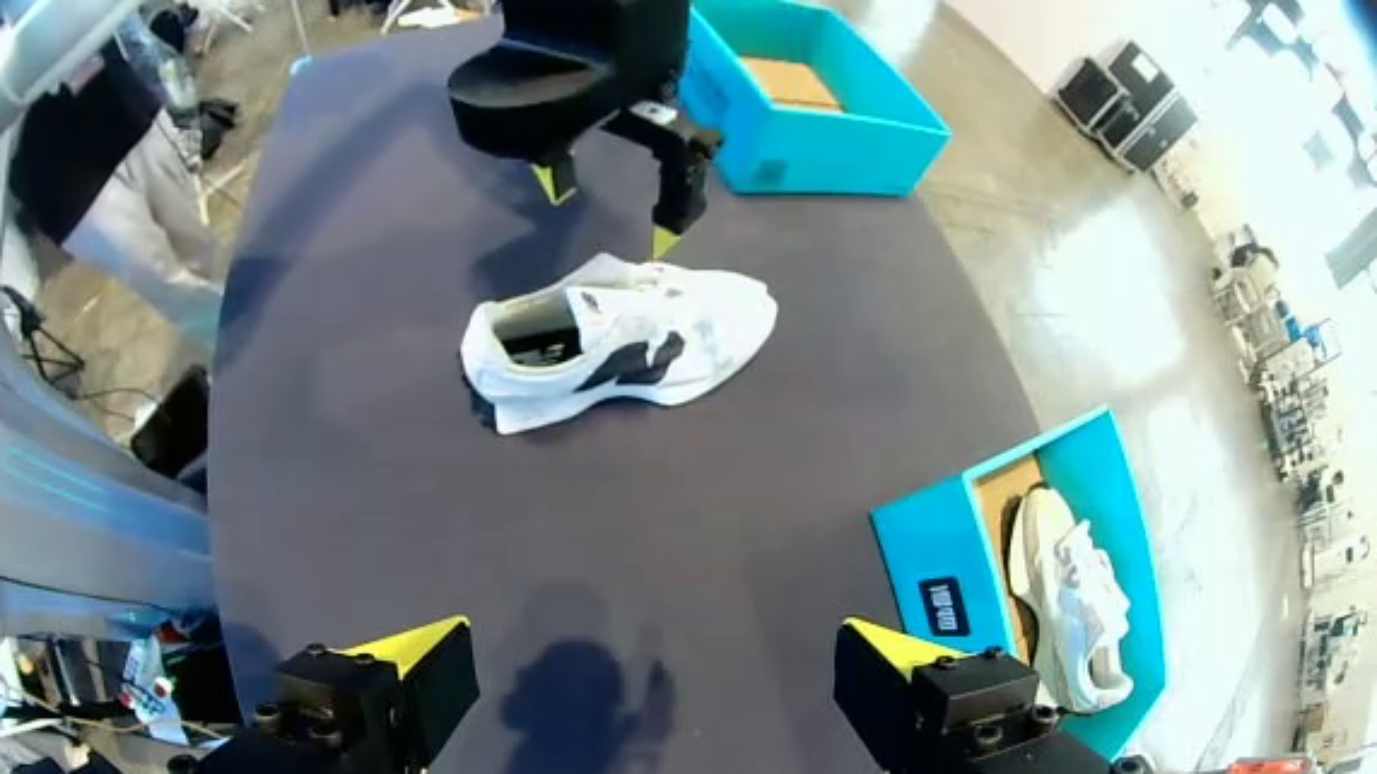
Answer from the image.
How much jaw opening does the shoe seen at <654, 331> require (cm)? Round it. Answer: Somewhere near 12 cm.
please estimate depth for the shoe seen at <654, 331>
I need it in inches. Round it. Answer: That's 15 in.
